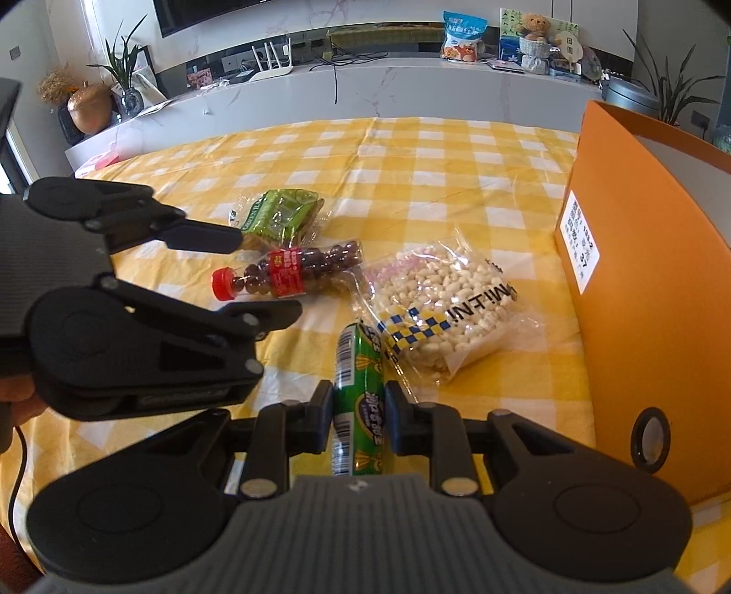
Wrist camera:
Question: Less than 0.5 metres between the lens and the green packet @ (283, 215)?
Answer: Yes.

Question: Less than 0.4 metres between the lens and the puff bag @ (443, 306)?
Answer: Yes.

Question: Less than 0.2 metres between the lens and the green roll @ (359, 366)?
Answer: Yes.

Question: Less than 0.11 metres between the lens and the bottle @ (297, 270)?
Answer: No.

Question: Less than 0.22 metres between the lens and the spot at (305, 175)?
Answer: No.

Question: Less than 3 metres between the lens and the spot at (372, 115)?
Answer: Yes.

